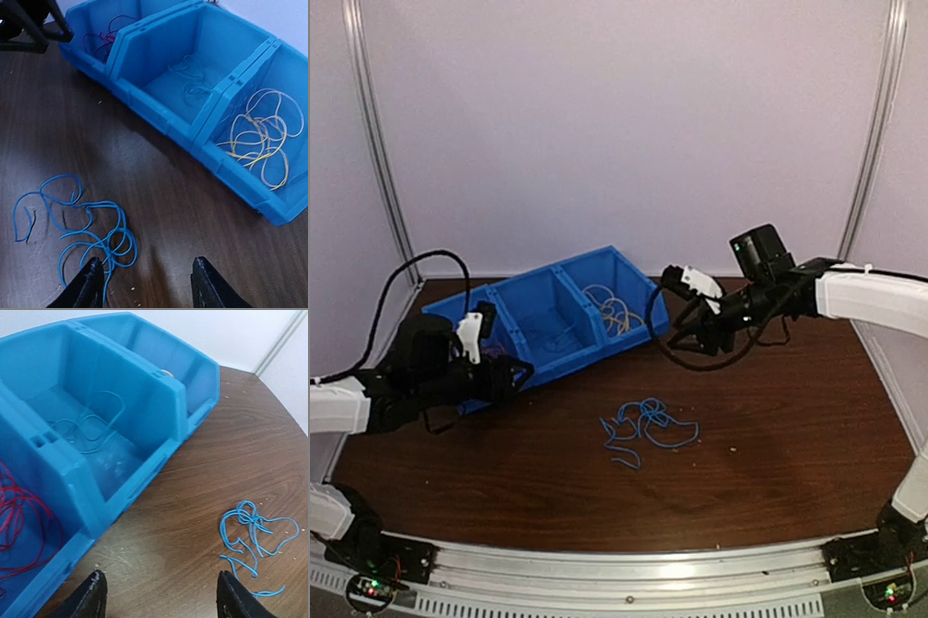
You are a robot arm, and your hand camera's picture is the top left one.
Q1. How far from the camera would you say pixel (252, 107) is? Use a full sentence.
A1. Judging by eye, pixel (252, 107) is 34.2 cm from the camera.

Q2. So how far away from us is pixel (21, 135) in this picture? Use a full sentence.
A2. The depth of pixel (21, 135) is 31.0 cm.

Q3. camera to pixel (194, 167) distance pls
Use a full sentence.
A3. The distance from the camera to pixel (194, 167) is 29.9 cm.

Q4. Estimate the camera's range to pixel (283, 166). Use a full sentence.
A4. Judging by eye, pixel (283, 166) is 30.1 cm from the camera.

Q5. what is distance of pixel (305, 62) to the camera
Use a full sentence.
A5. From the viewpoint of this photo, pixel (305, 62) is 27.3 cm away.

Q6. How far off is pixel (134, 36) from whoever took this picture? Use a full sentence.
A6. The camera sees pixel (134, 36) at a depth of 26.2 cm.

